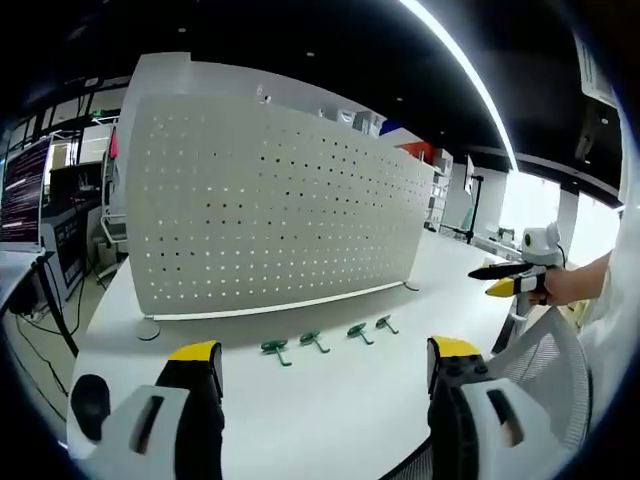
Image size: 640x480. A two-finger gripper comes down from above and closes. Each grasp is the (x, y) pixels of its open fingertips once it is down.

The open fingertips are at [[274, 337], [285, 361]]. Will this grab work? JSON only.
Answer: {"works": true}

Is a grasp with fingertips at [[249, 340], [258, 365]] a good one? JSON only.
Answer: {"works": false, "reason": "misses"}

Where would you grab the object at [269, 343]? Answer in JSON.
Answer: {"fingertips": [[254, 349], [293, 345]]}

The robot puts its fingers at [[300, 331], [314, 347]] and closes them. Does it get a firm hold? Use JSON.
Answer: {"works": true}

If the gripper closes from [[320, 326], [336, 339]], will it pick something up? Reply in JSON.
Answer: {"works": false, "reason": "misses"}

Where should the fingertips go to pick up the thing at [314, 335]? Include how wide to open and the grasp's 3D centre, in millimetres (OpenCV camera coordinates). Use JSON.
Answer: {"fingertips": [[293, 332], [322, 344]], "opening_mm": 56, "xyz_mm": [-26, 163, 339]}

